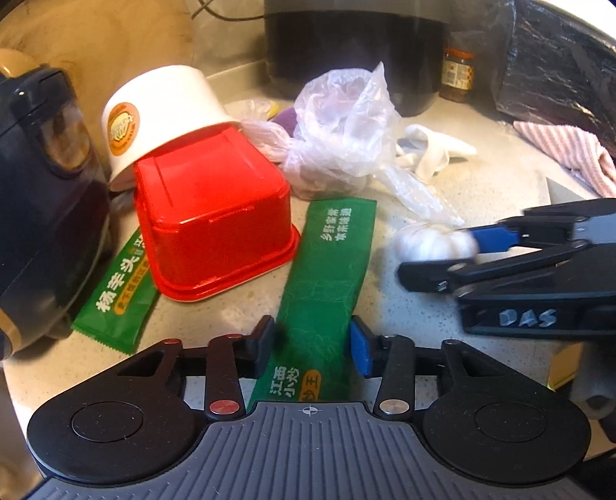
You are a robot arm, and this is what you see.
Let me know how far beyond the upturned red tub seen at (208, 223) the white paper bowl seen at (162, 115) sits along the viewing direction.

3.7 centimeters

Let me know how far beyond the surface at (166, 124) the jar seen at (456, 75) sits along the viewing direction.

25.4 centimeters

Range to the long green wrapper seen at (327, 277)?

18.1 centimeters

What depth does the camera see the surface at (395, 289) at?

19.2 centimeters

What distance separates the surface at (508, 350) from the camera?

15.3 centimeters

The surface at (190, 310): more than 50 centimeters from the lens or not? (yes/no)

No

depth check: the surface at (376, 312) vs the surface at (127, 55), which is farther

The surface at (127, 55)

